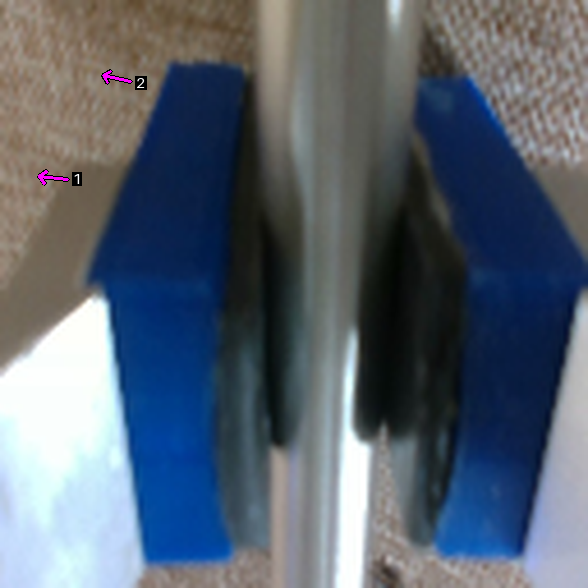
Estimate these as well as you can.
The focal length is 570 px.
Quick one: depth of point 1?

152 millimeters from the camera.

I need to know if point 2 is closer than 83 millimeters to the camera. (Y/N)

N

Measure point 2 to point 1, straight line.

About 30 millimeters, straight-line.

